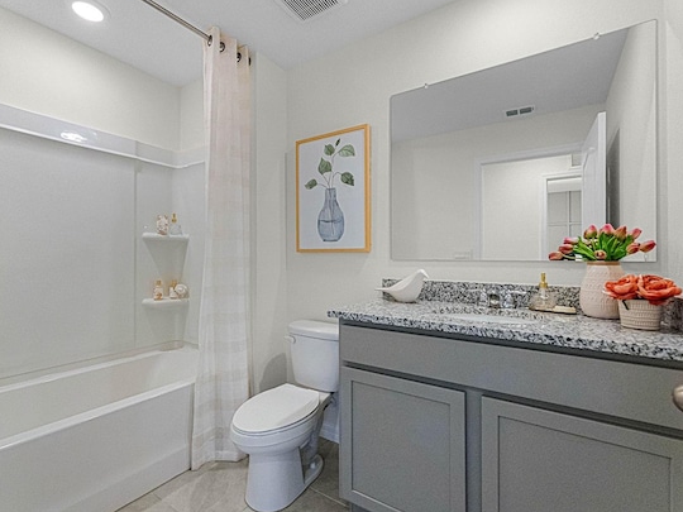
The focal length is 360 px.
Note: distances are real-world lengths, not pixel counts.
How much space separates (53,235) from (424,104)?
2.28 meters

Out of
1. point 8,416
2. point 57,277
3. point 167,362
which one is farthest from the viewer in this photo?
point 167,362

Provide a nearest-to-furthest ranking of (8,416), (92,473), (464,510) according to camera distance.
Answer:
1. (464,510)
2. (92,473)
3. (8,416)

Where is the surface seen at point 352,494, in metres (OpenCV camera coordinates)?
(0.04, 0.99, 1.48)

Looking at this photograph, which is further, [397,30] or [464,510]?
[397,30]

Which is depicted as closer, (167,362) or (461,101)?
(461,101)

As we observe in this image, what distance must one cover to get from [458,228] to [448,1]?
1.15 m

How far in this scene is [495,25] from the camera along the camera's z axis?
1.75 meters

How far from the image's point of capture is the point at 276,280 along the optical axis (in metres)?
2.36

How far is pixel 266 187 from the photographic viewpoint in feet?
7.55

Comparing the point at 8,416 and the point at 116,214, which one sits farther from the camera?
the point at 116,214

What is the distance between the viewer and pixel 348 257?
2185 mm

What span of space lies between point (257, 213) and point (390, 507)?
1674 millimetres

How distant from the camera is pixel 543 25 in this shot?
5.38ft

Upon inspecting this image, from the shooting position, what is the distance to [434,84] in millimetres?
1897

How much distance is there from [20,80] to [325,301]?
2.16 metres

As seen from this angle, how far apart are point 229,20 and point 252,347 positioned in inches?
73.8

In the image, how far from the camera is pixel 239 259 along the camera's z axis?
6.68 ft

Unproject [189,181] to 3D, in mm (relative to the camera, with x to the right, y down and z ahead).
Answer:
(-1178, -575, 2698)

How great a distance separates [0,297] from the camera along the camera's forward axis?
6.04 feet

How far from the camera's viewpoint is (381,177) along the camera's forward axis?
6.80 ft

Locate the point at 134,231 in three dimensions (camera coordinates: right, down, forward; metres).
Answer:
(-1.49, -0.17, 2.49)

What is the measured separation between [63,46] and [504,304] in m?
2.91
